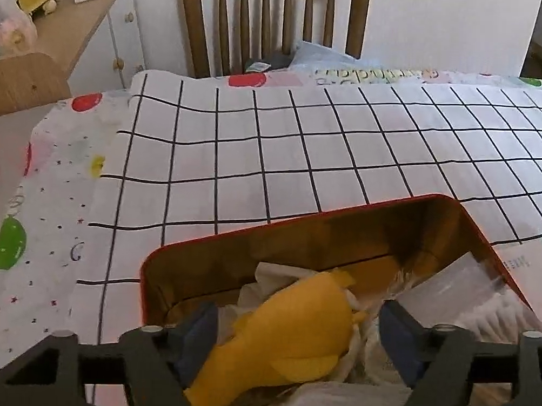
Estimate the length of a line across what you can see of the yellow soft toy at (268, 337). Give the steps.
True size ≈ 3.7 cm
Edge pixels: (253, 310), (294, 384)
Size in the image = √((294 − 253)² + (384 − 310)²) = 85 px
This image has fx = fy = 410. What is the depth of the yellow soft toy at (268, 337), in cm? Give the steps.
Depth = focal length × true size / size in the image = 410 × 3.7 / 85 = 17.8 cm
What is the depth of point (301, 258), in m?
0.24
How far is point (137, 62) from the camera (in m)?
0.86
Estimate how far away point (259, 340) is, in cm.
16.4
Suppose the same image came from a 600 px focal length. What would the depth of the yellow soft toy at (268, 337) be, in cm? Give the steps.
Depth = focal length × true size / size in the image = 600 × 3.7 / 85 = 26.1 cm
